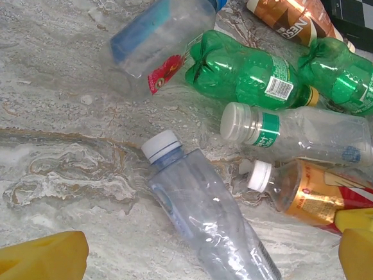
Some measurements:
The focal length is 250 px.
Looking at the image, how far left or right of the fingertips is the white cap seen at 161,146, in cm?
4.3 cm to the left or so.

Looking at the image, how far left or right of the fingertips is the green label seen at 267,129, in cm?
5.4 cm to the right or so.

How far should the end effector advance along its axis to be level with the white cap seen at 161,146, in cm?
12.5 cm from the fingertips.

